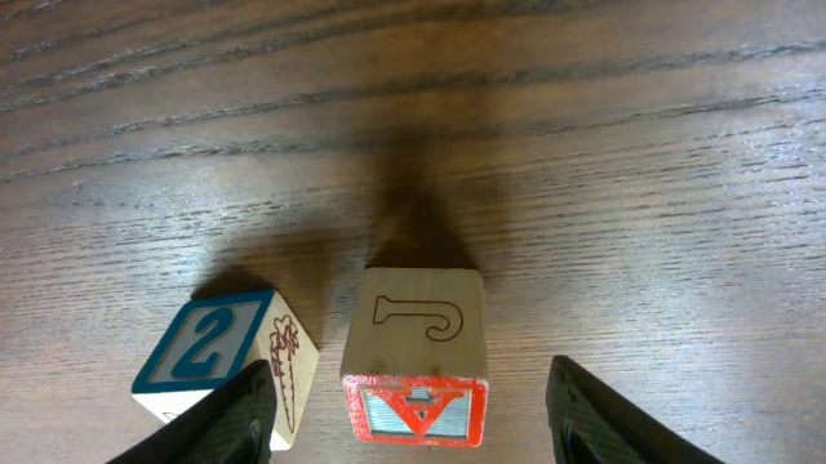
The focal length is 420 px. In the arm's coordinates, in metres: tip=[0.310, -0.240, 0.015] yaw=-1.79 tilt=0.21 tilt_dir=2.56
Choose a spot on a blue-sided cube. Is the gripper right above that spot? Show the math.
Blue-sided cube: pixel (213, 361)
Spot straight below the gripper: (410, 380)
Gap right in the image ≈ -0.046 m
Gap up in the image ≈ 0.001 m
Image right, in the arm's axes = (cos(yaw), sin(yaw)) = (cos(-1.79), sin(-1.79)) = (-0.217, -0.976)
Image up, in the arm's axes = (-sin(yaw), cos(yaw)) = (0.976, -0.217)
Move = gap right * image right + gap up * image up = -0.046 * (-0.217, -0.976) + 0.001 * (0.976, -0.217) = (0.011, 0.045) m
Goal = tip + move = (0.310, -0.240) + (0.011, 0.045) = (0.321, -0.195) m
Distance to move = sqrt(0.011^2 + 0.045^2) = 0.046 m
Lined up (within 0.02 m)? 0.046 >= 0.02, so no
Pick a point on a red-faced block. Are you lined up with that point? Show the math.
Red-faced block: pixel (416, 324)
Spot straight below the gripper: (410, 380)
Gap right in the image ≈ 0.000 m
Gap up in the image ≈ 0.013 m
Image right, in the arm's axes = (cos(yaw), sin(yaw)) = (cos(-1.79), sin(-1.79)) = (-0.217, -0.976)
Image up, in the arm's axes = (-sin(yaw), cos(yaw)) = (0.976, -0.217)
Move = gap right * image right + gap up * image up = 0.000 * (-0.217, -0.976) + 0.013 * (0.976, -0.217) = (0.013, -0.003) m
Goal = tip + move = (0.310, -0.240) + (0.013, -0.003) = (0.323, -0.243) m
Distance to move = sqrt(0.013^2 + (-0.003)^2) = 0.013 m
Lined up (within 0.02 m)? 0.013 < 0.02, so yes
